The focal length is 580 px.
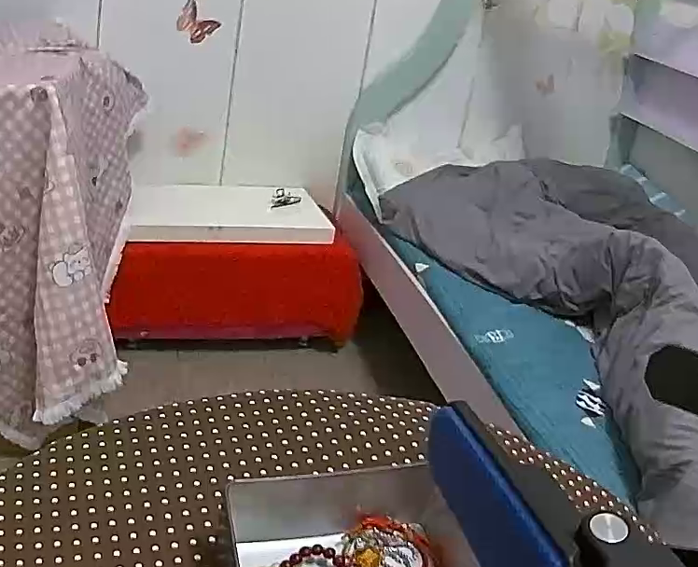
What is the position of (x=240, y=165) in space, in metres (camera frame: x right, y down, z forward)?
(-0.322, -0.356, 1.691)

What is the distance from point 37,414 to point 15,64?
26.05 inches

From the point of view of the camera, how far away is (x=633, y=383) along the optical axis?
913mm

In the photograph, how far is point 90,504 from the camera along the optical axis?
1.053 ft

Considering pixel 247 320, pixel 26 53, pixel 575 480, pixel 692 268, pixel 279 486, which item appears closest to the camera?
pixel 279 486

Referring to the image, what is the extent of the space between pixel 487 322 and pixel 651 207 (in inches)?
31.28

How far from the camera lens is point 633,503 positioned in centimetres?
79.4

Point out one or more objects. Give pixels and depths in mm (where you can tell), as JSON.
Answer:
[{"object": "red bench", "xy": [232, 280], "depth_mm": 1479}, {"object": "dark red bead bracelet", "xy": [312, 553]}]

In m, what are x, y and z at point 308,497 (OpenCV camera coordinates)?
(-0.018, 0.122, 0.315)

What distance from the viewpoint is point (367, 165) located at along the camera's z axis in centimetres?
166.7

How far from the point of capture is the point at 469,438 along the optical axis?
10.4 centimetres

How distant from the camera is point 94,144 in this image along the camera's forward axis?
112.9 cm

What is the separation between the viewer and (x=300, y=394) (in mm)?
465

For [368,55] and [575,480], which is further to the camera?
[368,55]

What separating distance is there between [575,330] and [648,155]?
1.182 meters

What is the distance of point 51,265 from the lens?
834 mm

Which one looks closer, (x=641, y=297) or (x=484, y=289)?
(x=641, y=297)

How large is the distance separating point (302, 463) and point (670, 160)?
2.037m
